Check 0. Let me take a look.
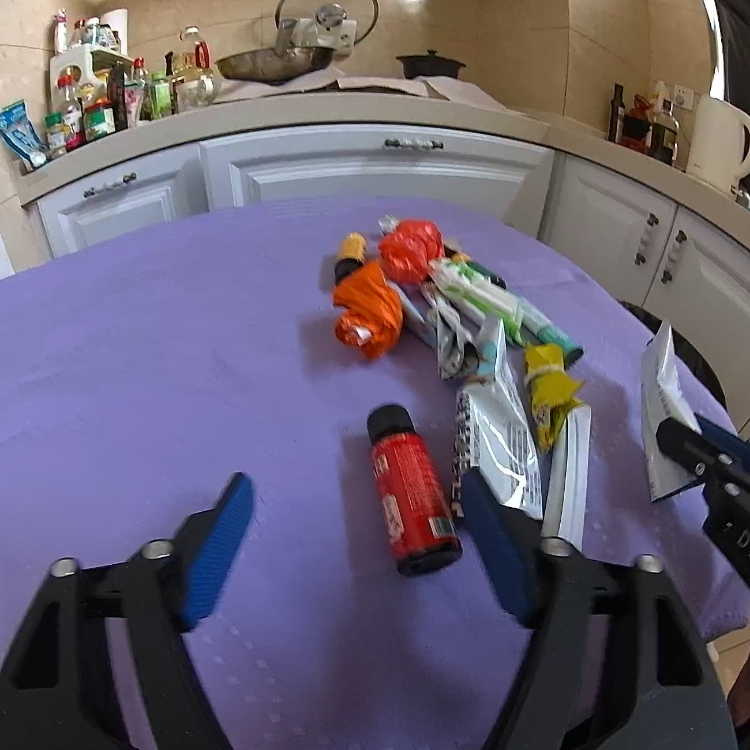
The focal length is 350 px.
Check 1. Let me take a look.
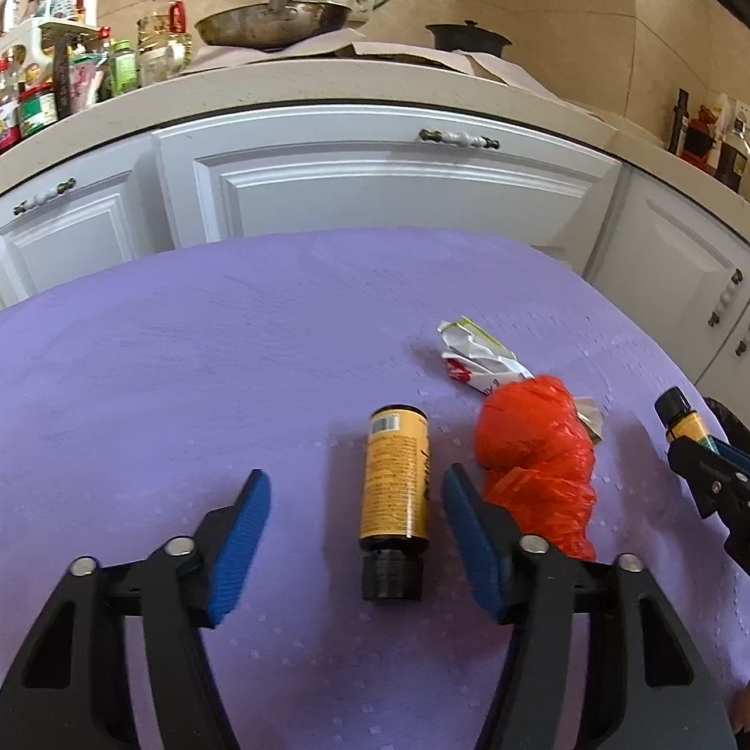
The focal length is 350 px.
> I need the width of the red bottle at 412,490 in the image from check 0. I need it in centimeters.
2.2cm
